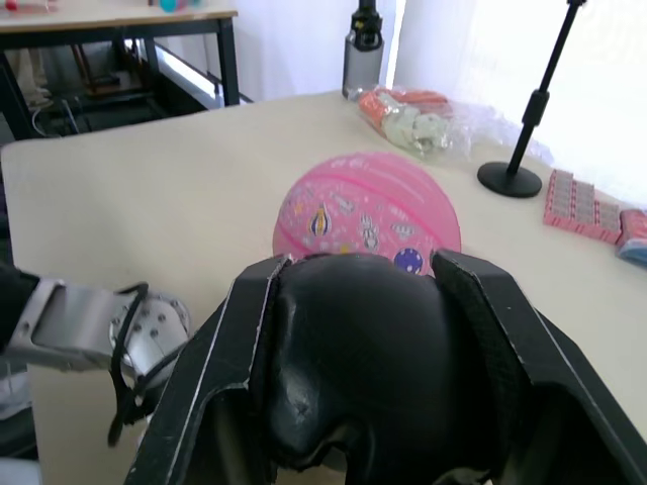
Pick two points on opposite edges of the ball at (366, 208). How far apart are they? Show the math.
Physical size: about 14.8 cm
Edge pixels: (285, 198), (457, 220)
Size in the image = sqrt((457 - 285)^2 + (220 - 198)^2) = 173 px
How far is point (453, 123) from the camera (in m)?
0.661
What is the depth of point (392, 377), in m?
0.062
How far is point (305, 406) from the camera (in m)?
0.061
